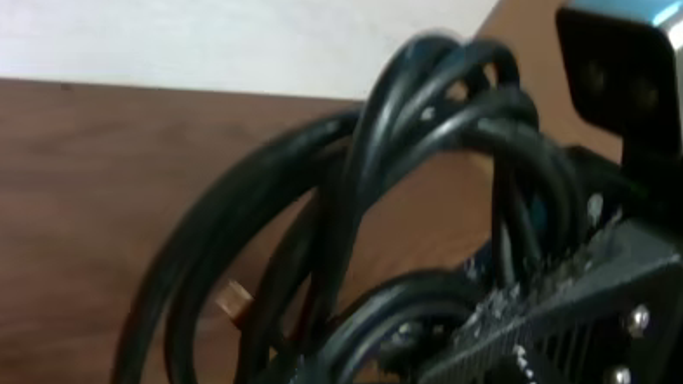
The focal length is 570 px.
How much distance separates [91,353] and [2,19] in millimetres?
345

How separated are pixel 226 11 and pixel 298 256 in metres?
0.64

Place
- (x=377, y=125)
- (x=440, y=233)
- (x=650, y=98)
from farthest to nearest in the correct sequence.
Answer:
(x=440, y=233), (x=650, y=98), (x=377, y=125)

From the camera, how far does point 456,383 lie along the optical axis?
0.14 m

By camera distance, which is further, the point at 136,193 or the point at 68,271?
the point at 136,193

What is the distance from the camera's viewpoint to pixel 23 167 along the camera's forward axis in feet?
1.82

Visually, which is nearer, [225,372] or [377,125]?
[377,125]

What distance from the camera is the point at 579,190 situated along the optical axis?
141mm

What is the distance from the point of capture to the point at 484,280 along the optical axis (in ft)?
0.49

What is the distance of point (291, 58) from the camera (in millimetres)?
821

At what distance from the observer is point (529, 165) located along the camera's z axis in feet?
0.44

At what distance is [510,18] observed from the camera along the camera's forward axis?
0.97m

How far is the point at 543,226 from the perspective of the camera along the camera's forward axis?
0.15 metres

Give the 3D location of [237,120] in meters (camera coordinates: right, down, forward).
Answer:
(-0.135, -0.095, 0.771)

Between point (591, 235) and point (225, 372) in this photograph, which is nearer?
point (591, 235)

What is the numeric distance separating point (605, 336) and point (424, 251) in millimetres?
615

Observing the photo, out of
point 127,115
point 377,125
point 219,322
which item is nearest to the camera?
point 377,125

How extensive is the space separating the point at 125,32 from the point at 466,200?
21.59 inches

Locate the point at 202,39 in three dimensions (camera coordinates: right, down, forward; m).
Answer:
(-0.169, -0.190, 0.720)

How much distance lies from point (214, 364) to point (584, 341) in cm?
40.3

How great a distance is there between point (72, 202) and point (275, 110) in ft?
1.13

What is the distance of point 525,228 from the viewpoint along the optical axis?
0.14m

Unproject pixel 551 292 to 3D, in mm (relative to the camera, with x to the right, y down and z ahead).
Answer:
(54, 26, 139)
